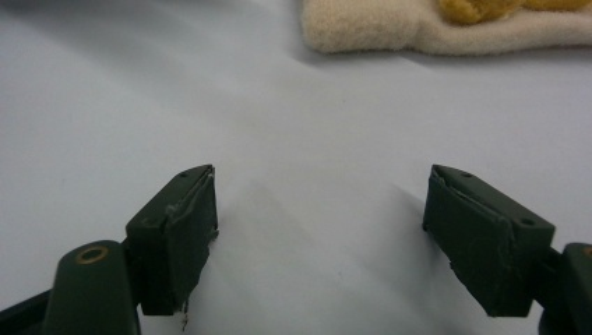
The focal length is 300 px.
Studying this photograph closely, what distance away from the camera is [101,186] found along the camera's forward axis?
112mm

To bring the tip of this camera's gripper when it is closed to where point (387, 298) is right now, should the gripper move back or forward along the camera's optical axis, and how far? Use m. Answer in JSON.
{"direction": "back", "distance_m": 0.018}

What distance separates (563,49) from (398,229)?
133 mm

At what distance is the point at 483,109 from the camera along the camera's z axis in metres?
0.131

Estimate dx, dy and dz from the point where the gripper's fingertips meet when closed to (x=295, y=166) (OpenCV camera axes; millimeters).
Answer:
(-9, -7, 4)

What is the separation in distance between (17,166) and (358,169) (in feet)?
0.432

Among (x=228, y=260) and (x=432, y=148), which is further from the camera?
(x=432, y=148)

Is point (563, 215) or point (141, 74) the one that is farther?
point (141, 74)

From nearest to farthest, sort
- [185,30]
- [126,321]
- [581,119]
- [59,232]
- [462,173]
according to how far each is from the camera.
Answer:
1. [126,321]
2. [462,173]
3. [59,232]
4. [581,119]
5. [185,30]

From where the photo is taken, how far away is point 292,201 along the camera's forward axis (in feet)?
0.359

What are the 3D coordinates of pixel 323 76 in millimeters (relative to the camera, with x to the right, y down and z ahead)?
(13, -42, 140)

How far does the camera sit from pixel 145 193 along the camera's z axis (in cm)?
11.1

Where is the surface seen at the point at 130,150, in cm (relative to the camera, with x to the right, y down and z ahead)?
(-6.6, -0.7, 12.1)

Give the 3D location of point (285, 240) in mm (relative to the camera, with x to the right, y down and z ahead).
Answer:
(-3, 25, 103)

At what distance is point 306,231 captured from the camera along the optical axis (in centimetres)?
10.4

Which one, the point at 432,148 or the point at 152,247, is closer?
the point at 152,247

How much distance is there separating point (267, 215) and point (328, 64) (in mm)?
79

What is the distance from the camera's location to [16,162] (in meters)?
0.118

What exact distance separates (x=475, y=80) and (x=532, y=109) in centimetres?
2.6

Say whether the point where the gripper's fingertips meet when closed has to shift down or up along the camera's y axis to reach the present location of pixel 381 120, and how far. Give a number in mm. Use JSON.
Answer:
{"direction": "up", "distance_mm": 26}

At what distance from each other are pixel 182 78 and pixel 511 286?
5.51 inches

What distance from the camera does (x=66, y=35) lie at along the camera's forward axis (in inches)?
6.12

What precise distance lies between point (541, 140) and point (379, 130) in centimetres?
6.6

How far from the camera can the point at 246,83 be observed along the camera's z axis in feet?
0.453

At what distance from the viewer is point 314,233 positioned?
0.104 m

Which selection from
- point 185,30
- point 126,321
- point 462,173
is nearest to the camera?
point 126,321

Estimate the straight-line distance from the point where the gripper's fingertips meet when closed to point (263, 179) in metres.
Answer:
0.021
